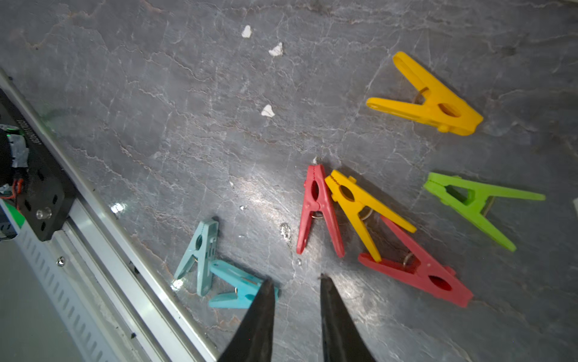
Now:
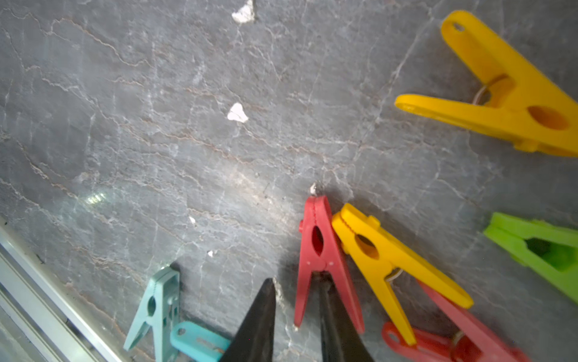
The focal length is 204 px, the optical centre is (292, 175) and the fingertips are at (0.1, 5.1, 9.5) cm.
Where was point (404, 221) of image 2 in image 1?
[374, 181]
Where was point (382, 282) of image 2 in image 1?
[357, 218]
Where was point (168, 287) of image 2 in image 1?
[211, 230]
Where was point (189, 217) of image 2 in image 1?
[229, 181]
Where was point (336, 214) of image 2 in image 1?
[328, 175]
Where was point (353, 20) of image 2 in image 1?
[343, 55]
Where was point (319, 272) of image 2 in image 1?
[316, 214]
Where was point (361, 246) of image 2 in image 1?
[343, 193]
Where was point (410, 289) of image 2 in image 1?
[379, 229]
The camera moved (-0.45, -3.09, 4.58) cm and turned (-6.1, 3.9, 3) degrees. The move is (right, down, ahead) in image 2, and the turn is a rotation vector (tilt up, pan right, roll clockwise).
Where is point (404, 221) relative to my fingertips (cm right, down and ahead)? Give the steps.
Same point in image 1: (374, 181)
Lens distortion: small
Corrected for the turn = (374, 181) rotated by (6.1, -3.9, -3) degrees = (358, 156)
Disparity in y = 156 − 221 = -65 px
Pixels from centre = 156 − 175 = -19 px
Depth = (focal length × move down − pixels from centre × move ahead) ÷ disparity = (204 × (-3.09) − (-19) × 4.58) ÷ (-65) = (-630.36 − (-87.02)) ÷ (-65) = -543.34 ÷ (-65) = 8.4 cm
Right of the camera = (x − centre x) × depth ÷ focal length = (404 − 292) × 8.4 ÷ 204 = 4.6 cm
Down from the camera = (y − centre y) × depth ÷ focal length = (221 − 175) × 8.4 ÷ 204 = 1.9 cm
Offset = (right, down, depth) − fingertips = (4.6, 1.9, 8.4) − (0.1, 5.1, 9.5) = (4.5, -3.2, -1.1) cm
Between the fingers? no
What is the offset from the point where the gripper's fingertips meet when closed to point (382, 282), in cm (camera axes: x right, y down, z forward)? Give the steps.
Same point in image 1: (357, 218)
Lens distortion: small
Corrected for the turn = (357, 218) rotated by (6.1, -3.9, -3) degrees = (343, 192)
Disparity in y = 192 − 282 = -90 px
Pixels from centre = 192 − 175 = 17 px
Depth = (focal length × move down − pixels from centre × move ahead) ÷ disparity = (204 × (-3.09) − 17 × 4.58) ÷ (-90) = (-630.36 − 77.86) ÷ (-90) = -708.22 ÷ (-90) = 7.9 cm
Right of the camera ≈ 3.5 cm
Down from the camera ≈ 3.9 cm
Offset = (right, down, depth) − fingertips = (3.5, 3.9, 7.9) − (0.1, 5.1, 9.5) = (3.4, -1.2, -1.6) cm
Between the fingers? no
